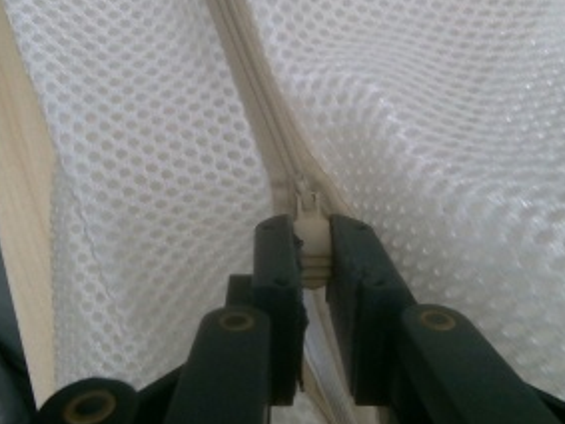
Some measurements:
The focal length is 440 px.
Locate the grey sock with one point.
not found
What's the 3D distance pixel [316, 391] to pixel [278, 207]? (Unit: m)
approximately 0.042 meters
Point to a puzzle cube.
can't see any puzzle cube
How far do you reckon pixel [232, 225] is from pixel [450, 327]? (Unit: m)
approximately 0.053 meters
